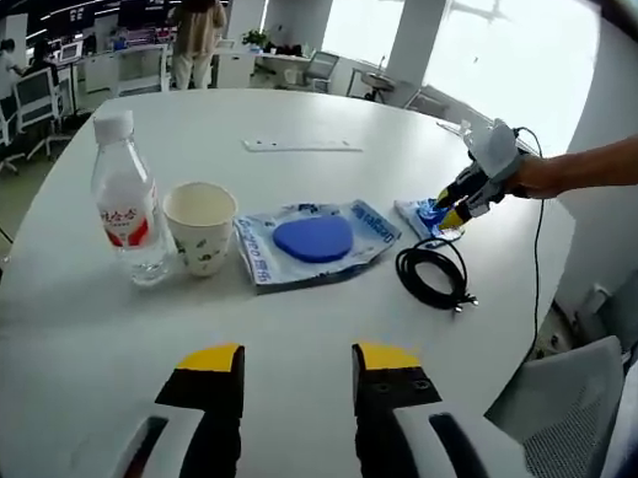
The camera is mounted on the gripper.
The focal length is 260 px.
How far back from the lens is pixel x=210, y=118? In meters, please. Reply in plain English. The z-distance from the camera to pixel x=210, y=118 is 0.59 meters.
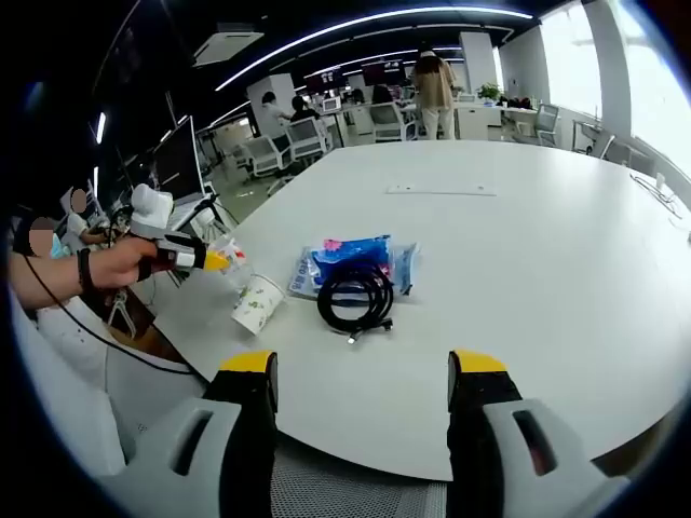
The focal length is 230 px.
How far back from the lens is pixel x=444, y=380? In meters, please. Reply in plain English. The z-distance from the camera to pixel x=444, y=380 is 0.21 meters.
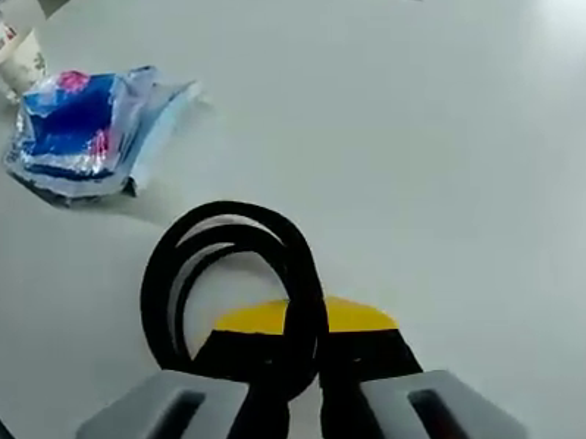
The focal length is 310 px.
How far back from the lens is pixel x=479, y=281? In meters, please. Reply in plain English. The z-distance from the camera to pixel x=479, y=281 is 0.15 meters.
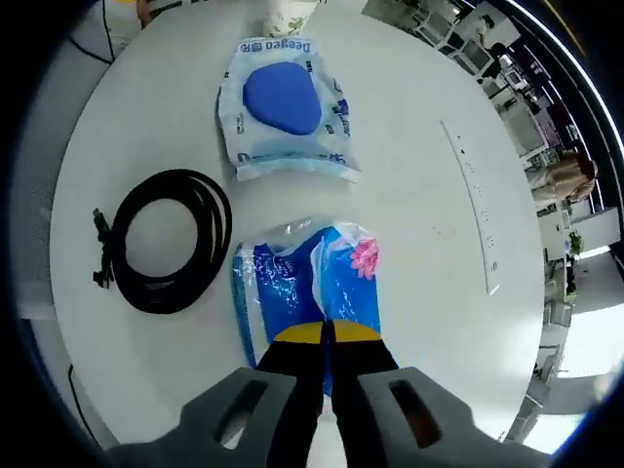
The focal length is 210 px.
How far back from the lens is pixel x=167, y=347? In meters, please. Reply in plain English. The z-distance from the camera to pixel x=167, y=347 is 0.10 meters.
